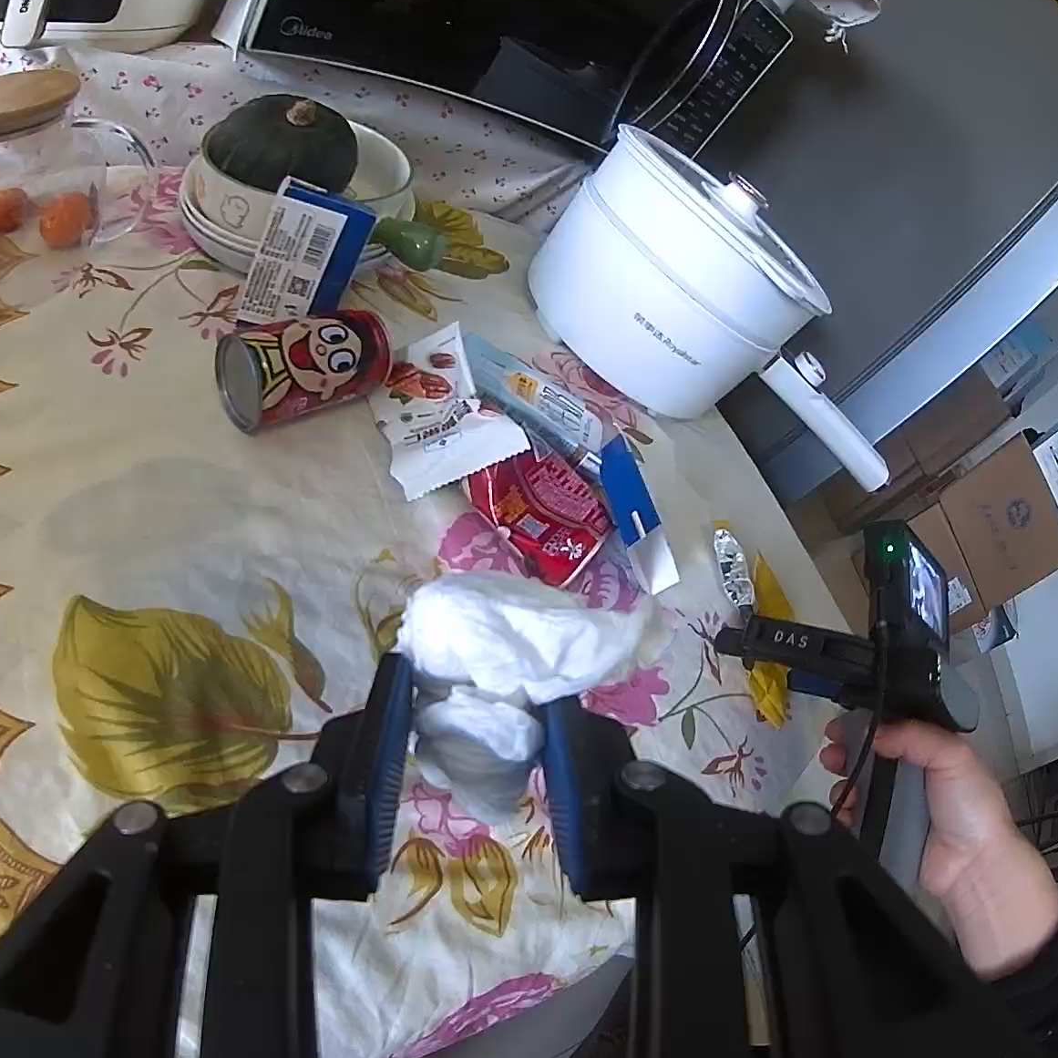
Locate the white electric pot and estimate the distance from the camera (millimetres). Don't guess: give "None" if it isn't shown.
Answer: (678, 294), 355 millimetres
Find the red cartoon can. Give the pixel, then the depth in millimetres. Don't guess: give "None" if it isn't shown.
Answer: (305, 368), 256 millimetres
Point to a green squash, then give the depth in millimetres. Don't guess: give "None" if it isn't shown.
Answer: (285, 148), 265 millimetres
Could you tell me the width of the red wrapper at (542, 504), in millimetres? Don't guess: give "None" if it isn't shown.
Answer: 68 millimetres
